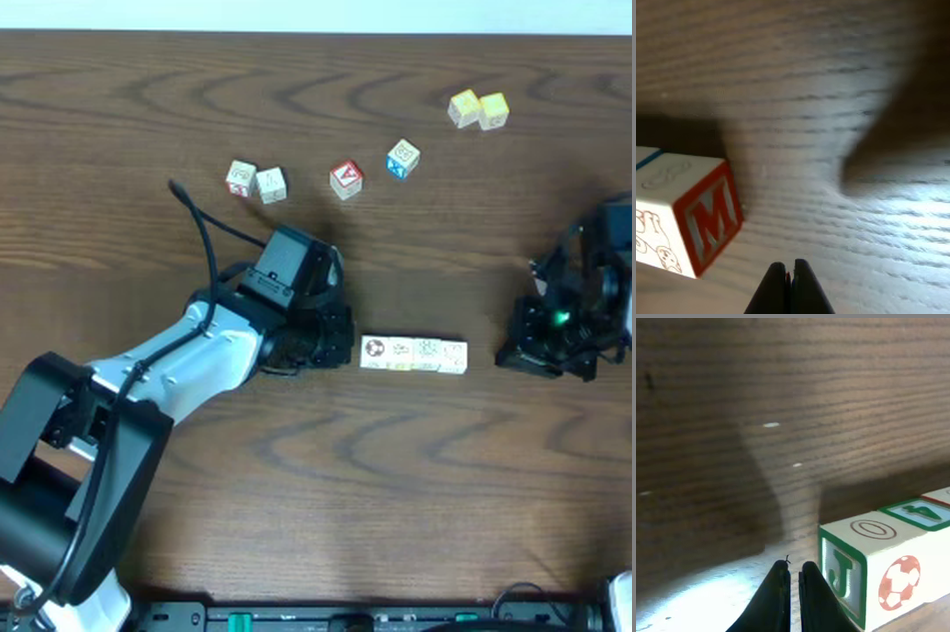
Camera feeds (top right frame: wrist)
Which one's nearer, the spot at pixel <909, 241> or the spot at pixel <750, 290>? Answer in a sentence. That would be the spot at pixel <909, 241>.
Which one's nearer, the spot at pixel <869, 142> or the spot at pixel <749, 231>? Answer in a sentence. That would be the spot at pixel <869, 142>.
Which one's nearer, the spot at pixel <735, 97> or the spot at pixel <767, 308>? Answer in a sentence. That would be the spot at pixel <767, 308>.
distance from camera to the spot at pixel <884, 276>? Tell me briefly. 11.8 cm from the camera.
